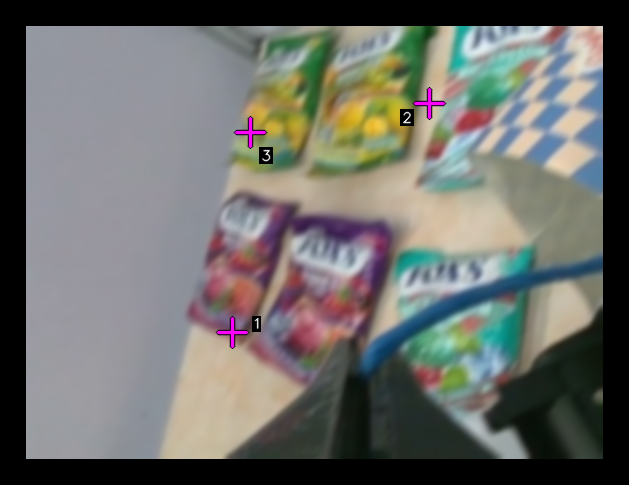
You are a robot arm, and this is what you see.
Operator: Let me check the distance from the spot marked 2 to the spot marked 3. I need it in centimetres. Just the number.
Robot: 24.6
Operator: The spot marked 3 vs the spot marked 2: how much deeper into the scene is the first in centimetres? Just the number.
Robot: 17.1
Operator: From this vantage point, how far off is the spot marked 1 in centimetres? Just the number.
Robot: 69.7
